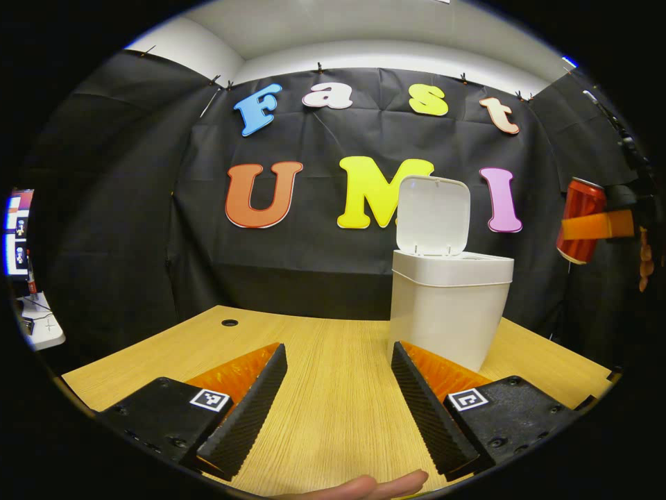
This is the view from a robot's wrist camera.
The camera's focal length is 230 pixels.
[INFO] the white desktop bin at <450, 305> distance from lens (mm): 277
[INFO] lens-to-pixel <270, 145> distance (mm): 759
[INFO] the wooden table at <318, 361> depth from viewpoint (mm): 419
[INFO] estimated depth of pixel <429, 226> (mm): 455
